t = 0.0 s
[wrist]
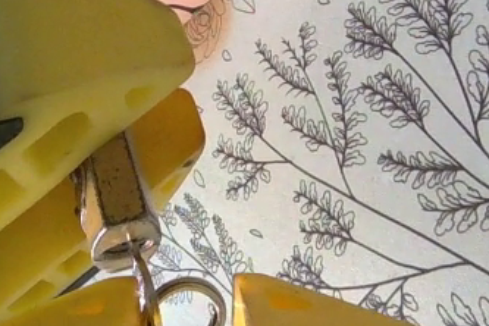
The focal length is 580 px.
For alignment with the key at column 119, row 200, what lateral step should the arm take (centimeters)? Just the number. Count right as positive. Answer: -1.1
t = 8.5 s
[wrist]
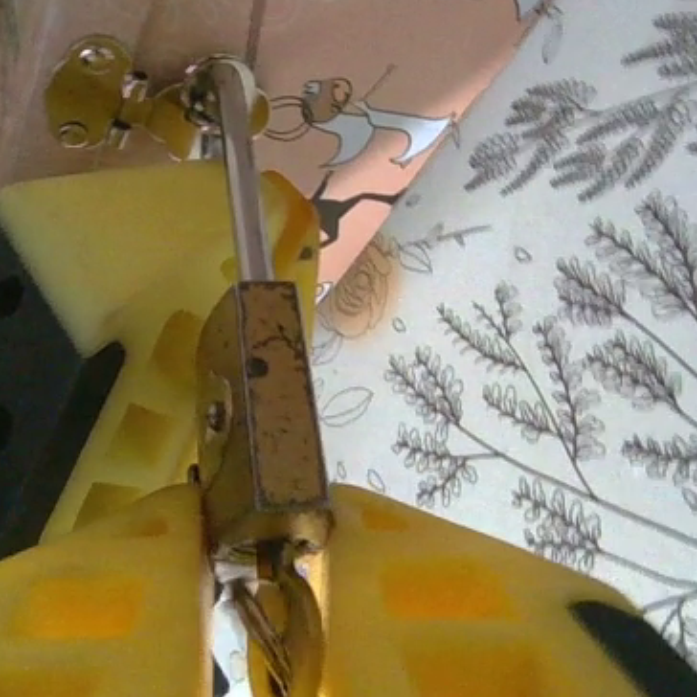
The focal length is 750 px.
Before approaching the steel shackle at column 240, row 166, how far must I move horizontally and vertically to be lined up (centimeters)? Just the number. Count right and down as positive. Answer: [-0.2, -3.6]
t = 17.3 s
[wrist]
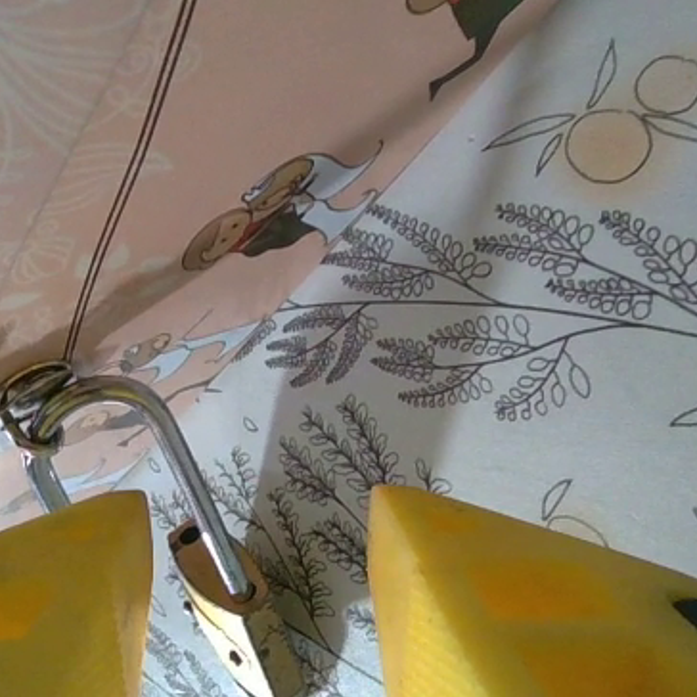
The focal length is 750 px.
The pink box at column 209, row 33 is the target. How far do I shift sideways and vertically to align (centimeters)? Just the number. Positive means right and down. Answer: [-0.5, -5.9]
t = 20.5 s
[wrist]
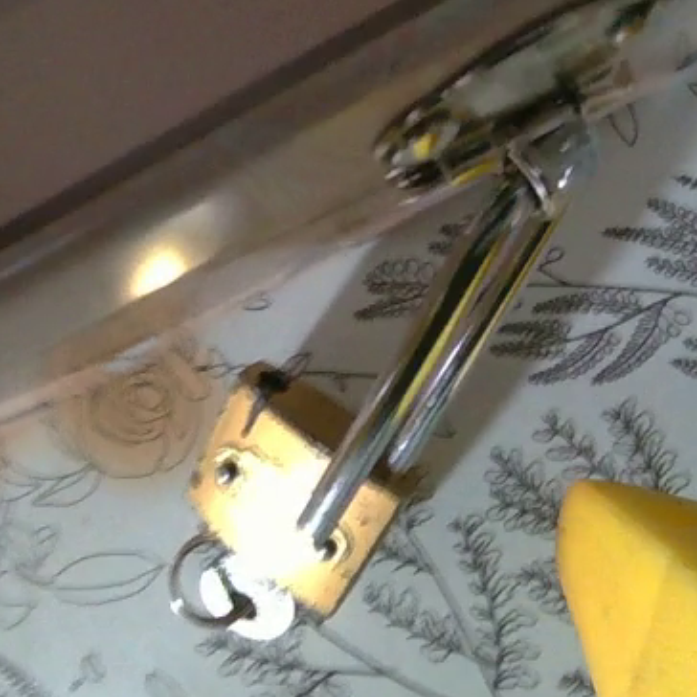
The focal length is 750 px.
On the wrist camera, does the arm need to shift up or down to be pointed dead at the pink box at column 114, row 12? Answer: up
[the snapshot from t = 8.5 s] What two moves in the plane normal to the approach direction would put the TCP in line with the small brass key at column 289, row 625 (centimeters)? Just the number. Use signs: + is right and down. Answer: [0.3, 0.0]
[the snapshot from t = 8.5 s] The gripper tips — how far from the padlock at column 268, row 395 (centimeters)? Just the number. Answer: 2.3
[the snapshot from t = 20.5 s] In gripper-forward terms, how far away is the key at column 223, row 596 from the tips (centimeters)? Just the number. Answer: 1.8
